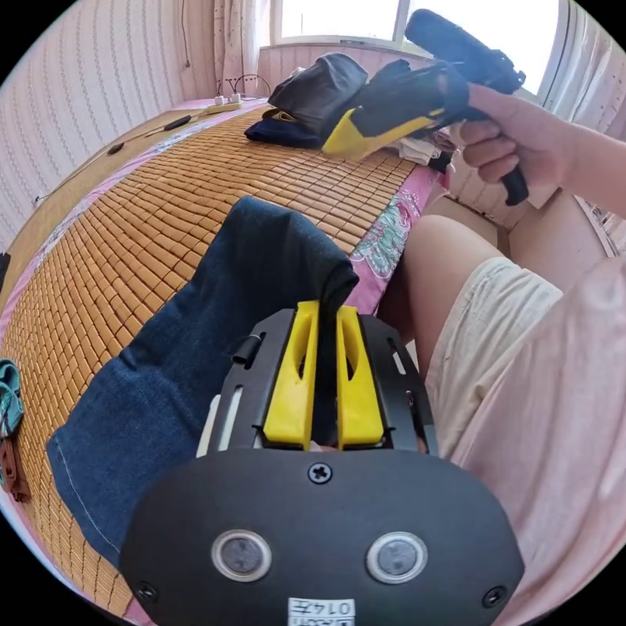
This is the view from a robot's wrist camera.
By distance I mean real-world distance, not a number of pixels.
The straight-line distance between pixel (203, 210) and pixel (510, 329) is fifty-four centimetres.
Of pixel (435, 341) and pixel (203, 210), the one with the larger depth is pixel (203, 210).
Measured from the camera, pixel (349, 217) is thirty-eight centimetres away.
From where the picture was taken, pixel (255, 401) is about seven centimetres away.
The distance from the camera to pixel (323, 114) is forty-seven centimetres.
The image puts pixel (380, 153) at a depth of fifty-two centimetres.
The straight-line distance between pixel (349, 217) and pixel (380, 153) is thirty-five centimetres.
